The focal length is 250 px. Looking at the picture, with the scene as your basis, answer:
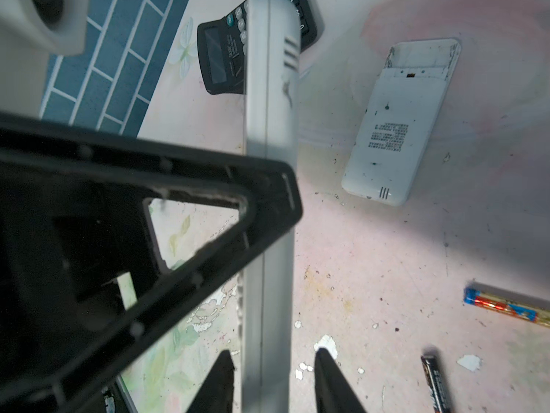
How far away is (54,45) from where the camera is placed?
9.4cm

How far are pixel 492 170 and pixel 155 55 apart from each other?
597 millimetres

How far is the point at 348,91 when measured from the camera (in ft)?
0.85

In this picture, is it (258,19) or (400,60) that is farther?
(400,60)

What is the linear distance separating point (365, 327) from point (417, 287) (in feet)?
0.17

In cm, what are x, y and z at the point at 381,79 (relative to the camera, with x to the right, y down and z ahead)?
(9.4, -10.4, 22.7)

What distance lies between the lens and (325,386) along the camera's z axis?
0.07m

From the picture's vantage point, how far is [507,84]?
0.19m

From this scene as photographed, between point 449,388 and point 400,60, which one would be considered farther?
point 400,60

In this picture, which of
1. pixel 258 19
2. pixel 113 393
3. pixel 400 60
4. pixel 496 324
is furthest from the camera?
pixel 113 393

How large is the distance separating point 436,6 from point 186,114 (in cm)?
34.1

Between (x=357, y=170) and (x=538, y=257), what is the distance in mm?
127

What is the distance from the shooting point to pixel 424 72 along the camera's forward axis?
0.21 m

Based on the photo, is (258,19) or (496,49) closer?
(258,19)

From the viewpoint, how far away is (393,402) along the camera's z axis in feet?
0.59

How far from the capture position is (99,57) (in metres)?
0.46

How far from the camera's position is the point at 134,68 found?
20.03 inches

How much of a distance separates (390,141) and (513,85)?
0.282 ft

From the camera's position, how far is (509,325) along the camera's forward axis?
0.520ft

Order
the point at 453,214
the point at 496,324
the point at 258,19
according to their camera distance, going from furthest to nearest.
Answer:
the point at 453,214 > the point at 496,324 > the point at 258,19

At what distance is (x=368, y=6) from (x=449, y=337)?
295 mm

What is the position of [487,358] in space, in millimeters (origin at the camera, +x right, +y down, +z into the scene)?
(140, 93, 160)

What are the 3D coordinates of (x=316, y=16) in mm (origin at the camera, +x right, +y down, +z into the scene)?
(47, -207, 302)
